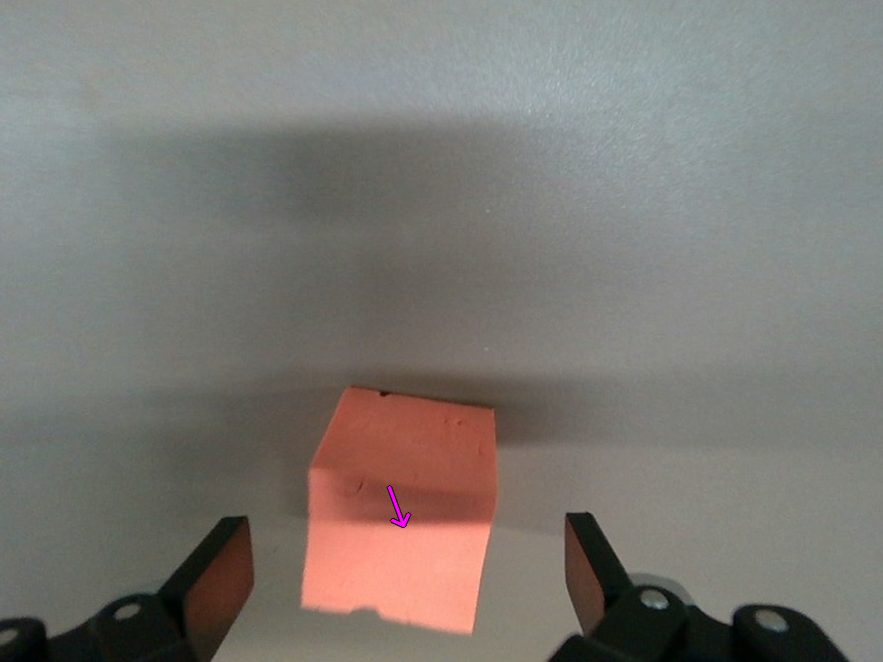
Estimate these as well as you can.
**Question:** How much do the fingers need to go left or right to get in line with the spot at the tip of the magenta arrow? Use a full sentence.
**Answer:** The side offset from the fingertips to the spot at the tip of the magenta arrow works out to 0.1 inches left.

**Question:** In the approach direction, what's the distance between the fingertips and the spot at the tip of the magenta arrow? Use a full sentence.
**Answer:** Counting only the direction the gripper points, the spot at the tip of the magenta arrow is ahead of the jaw tips by 0.4 inches.

